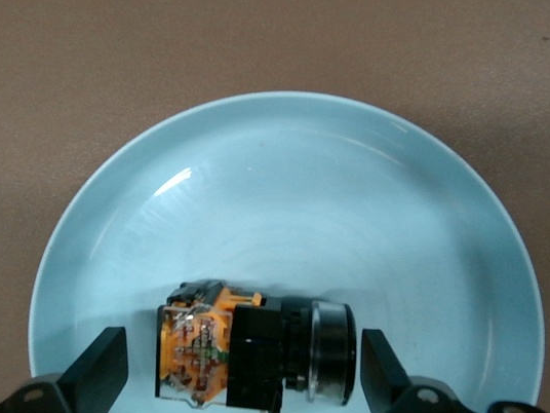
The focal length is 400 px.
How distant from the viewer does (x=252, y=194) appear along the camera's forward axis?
0.151 meters

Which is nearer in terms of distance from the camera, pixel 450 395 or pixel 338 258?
pixel 450 395

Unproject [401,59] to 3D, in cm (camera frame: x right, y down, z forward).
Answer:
(4.9, -5.7, 15.2)

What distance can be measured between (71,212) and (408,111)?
0.131m

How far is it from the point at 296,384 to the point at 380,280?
0.050 m

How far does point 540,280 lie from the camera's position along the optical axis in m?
0.162

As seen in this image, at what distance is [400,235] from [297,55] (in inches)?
3.12

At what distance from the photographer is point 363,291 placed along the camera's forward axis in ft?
0.511

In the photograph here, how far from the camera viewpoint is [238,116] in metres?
0.140

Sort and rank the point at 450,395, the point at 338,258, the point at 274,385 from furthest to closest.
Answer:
the point at 338,258, the point at 274,385, the point at 450,395

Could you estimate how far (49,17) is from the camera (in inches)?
5.90

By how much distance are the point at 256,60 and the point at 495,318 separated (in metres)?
0.134

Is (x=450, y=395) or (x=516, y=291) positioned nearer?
(x=450, y=395)

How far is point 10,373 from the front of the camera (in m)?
0.166

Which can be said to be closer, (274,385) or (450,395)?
(450,395)

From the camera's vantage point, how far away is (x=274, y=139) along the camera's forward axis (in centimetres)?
14.5

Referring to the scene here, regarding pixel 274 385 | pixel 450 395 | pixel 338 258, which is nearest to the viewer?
pixel 450 395

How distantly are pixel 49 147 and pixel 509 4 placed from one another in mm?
186

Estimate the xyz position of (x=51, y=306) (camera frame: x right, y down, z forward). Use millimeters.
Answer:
(-83, 37, 147)

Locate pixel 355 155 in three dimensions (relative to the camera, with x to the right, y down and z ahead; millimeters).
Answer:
(29, -19, 146)

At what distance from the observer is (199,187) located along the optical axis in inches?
5.90

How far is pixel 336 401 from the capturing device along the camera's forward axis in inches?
5.35

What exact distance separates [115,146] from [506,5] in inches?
6.30
